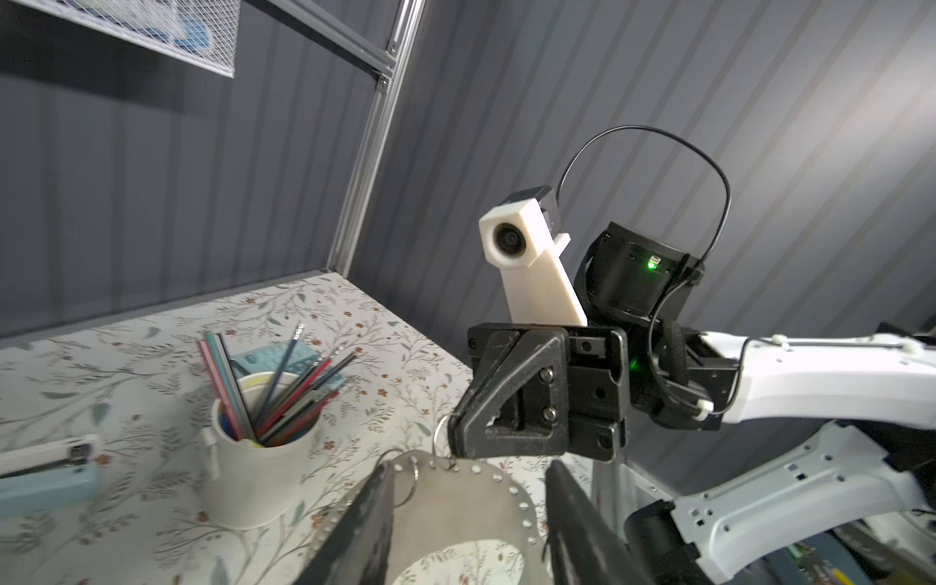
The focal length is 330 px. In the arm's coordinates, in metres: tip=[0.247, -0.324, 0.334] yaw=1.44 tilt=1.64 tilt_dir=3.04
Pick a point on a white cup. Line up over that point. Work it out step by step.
White cup: at (255, 476)
Where the gripper would land: below the image
Offset right in the image ≈ -0.111 m
Offset up in the image ≈ 0.153 m
Image right, in the arm's axes = (cos(yaw), sin(yaw)) = (cos(1.44), sin(1.44)) = (0.130, 0.991)
Image up, in the arm's axes = (-sin(yaw), cos(yaw)) = (-0.991, 0.130)
Move = offset right * image right + offset up * image up = -0.111 * (0.130, 0.991) + 0.153 * (-0.991, 0.130) = (-0.166, -0.090) m
Goal = tip + move = (0.247, -0.324) + (-0.166, -0.090) = (0.081, -0.414) m
Distance to move = sqrt((-0.166)^2 + (-0.090)^2) = 0.189 m
Lined up before the move (within 0.02 m)? 0.189 >= 0.02, so no
